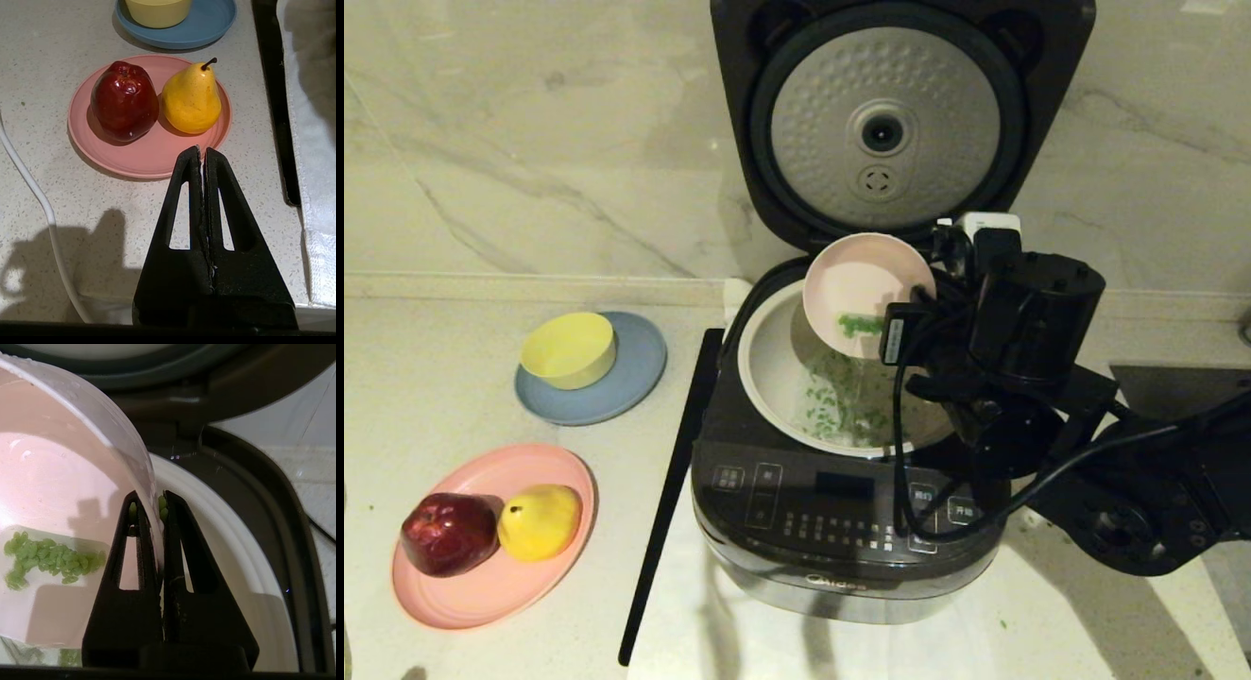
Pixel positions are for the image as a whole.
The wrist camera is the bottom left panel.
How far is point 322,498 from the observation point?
395 mm

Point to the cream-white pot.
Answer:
[237, 549]

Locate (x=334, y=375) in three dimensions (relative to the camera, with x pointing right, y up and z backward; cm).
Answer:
(15.4, 12.7, -30.3)

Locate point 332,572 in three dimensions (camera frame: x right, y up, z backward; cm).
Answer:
(17.0, -6.4, -34.1)

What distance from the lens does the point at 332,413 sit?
335mm

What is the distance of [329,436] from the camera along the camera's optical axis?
35.6cm

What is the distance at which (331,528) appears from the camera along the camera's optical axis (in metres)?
0.373

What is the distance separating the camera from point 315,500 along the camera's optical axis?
1.294 ft

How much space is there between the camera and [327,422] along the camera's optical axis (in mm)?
342

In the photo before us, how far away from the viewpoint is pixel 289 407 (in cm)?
33.3

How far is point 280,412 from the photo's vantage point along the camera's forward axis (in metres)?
0.339
